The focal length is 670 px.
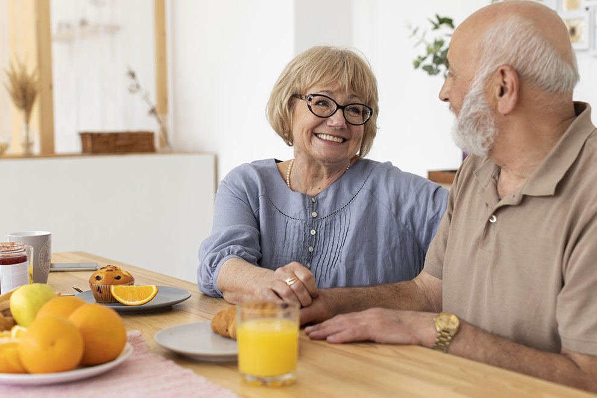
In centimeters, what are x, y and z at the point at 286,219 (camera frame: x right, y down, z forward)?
(-3, 6, 187)

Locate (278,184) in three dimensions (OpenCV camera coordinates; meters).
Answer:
(-0.06, -0.04, 1.94)

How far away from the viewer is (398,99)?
147 inches

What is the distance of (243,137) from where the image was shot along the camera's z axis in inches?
169

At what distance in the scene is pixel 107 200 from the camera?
4.13 meters

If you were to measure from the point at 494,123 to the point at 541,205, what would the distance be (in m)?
0.20

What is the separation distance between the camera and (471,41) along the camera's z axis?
4.53 feet

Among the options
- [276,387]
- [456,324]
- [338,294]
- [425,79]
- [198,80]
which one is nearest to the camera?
[276,387]

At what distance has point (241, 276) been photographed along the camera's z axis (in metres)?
1.55

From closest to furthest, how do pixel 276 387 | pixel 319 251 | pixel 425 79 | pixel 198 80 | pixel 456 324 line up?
pixel 276 387
pixel 456 324
pixel 319 251
pixel 425 79
pixel 198 80

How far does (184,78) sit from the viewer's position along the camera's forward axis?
15.7 ft

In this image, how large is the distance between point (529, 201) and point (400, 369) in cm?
47

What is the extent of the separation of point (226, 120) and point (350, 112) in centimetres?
262

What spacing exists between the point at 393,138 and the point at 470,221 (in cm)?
239

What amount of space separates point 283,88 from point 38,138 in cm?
283

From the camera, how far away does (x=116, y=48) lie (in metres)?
4.52

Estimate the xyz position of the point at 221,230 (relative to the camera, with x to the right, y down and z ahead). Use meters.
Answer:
(-0.21, 0.08, 1.79)

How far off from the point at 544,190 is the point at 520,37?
0.31 metres

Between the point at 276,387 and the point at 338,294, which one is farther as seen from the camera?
the point at 338,294

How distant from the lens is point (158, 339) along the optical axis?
1137mm

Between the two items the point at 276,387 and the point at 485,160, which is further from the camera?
the point at 485,160

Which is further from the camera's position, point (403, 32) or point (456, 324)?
point (403, 32)

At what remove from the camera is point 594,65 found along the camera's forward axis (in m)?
2.84
